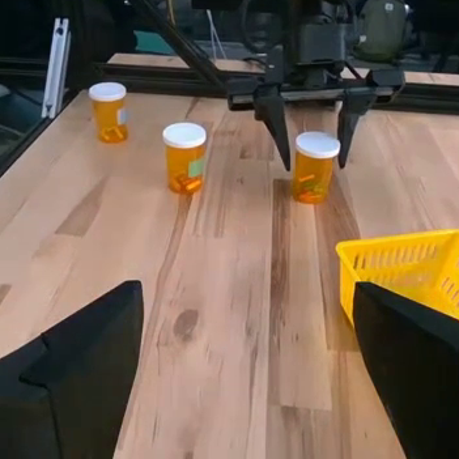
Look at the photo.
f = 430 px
[request] Width of the orange pill bottle @ (x=318, y=145) please. Spell it out.
[reply] Four centimetres.
[request] Which one is deeper in the image, the white cap @ (x=185, y=134) or the yellow basket?
[reply] The white cap.
[request] Determine the length of the orange pill bottle @ (x=318, y=145). Spell it out.
[reply] Eight centimetres.
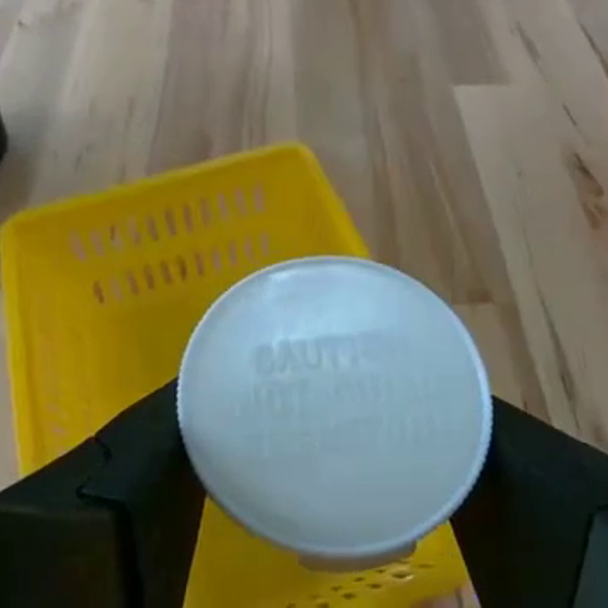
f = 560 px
[request] Width of the white cap please. Spell it out.
[reply] Four centimetres.
[request] Which one is deeper in the image, the white cap or the yellow basket?
[reply] The yellow basket.
